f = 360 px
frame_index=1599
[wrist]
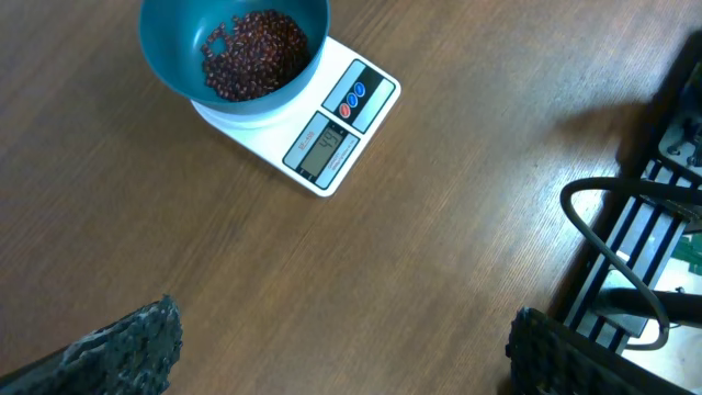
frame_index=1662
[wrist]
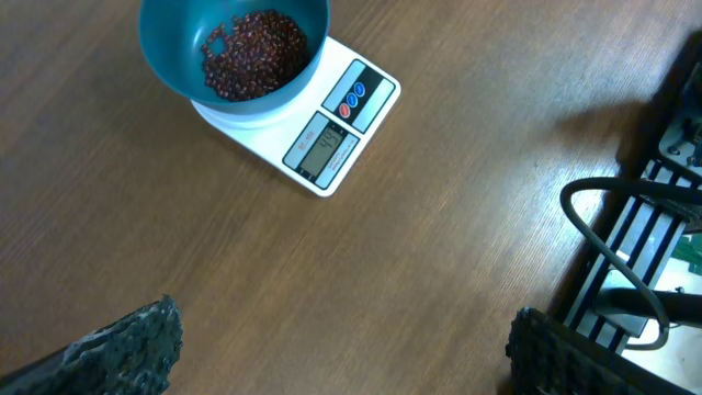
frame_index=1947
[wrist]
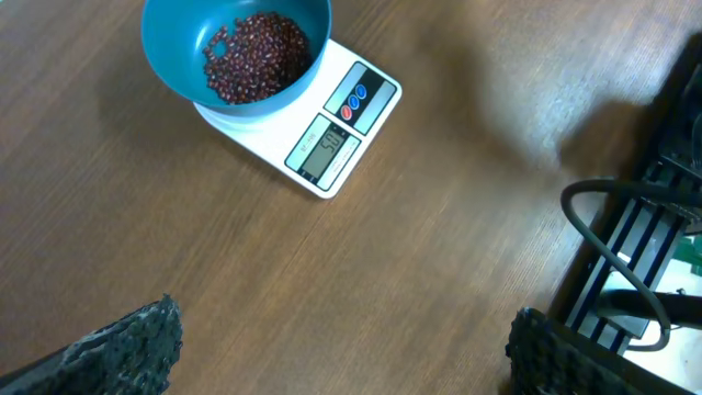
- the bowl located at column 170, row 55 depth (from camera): 336 mm.
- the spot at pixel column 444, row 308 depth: 366 mm.
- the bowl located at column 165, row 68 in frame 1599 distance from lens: 320 mm.
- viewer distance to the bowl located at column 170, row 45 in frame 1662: 340 mm.
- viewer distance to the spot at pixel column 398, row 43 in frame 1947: 421 mm.
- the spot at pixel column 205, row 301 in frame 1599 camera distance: 366 mm.
